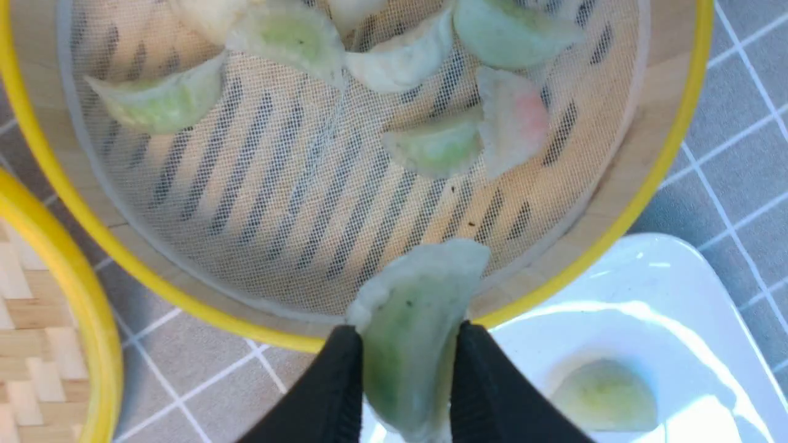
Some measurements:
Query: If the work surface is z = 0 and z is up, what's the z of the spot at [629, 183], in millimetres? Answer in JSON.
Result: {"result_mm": 57}
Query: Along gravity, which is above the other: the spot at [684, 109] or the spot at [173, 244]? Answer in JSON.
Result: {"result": "spot at [684, 109]"}
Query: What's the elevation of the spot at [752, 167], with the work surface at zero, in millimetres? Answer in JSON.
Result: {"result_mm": 0}
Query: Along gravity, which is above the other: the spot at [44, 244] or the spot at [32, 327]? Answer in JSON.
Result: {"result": "spot at [44, 244]"}
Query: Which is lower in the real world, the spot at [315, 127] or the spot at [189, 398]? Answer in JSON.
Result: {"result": "spot at [189, 398]"}
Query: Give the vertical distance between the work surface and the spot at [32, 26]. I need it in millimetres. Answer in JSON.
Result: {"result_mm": 59}
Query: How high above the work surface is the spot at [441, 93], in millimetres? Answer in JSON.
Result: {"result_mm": 32}
